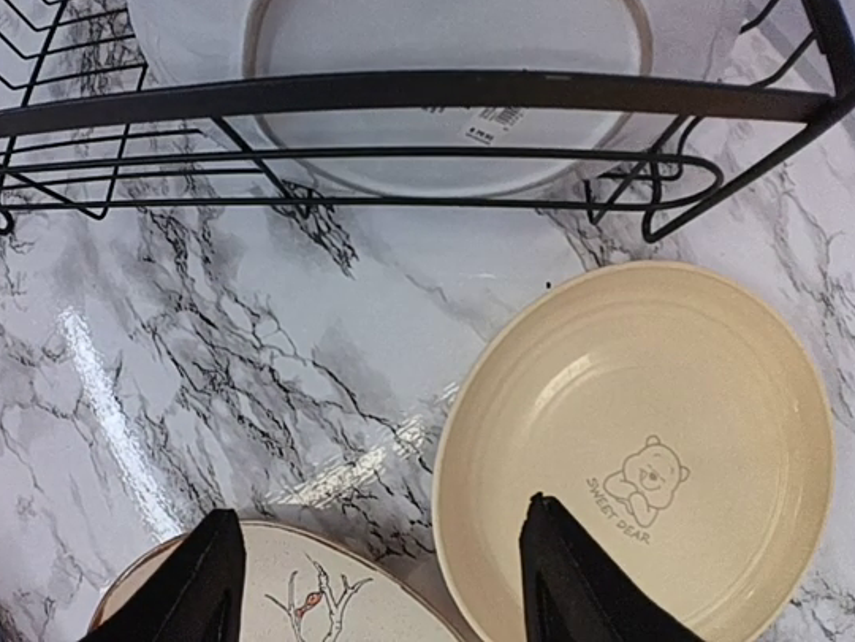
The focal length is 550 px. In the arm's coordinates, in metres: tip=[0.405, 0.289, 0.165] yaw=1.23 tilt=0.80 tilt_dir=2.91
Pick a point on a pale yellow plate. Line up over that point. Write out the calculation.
Pale yellow plate: at (648, 397)
Going straight down, the gripper lands at: (412, 476)
Offset right in the picture ≈ 0.112 m
Offset up in the picture ≈ 0.030 m
Picture right, in the arm's axes = (cos(yaw), sin(yaw)) = (cos(1.23), sin(1.23)) = (0.334, 0.942)
Picture up, in the arm's axes = (-sin(yaw), cos(yaw)) = (-0.942, 0.334)
Move = offset right · picture right + offset up · picture up = 0.112 · (0.334, 0.942) + 0.030 · (-0.942, 0.334) = (0.009, 0.116) m
Target = tip + move = (0.405, 0.289) + (0.009, 0.116) = (0.414, 0.405) m
Length of the move = √(0.009² + 0.116²) = 0.116 m
Lined up before the move (within 0.02 m)? 0.116 ≥ 0.02, so no
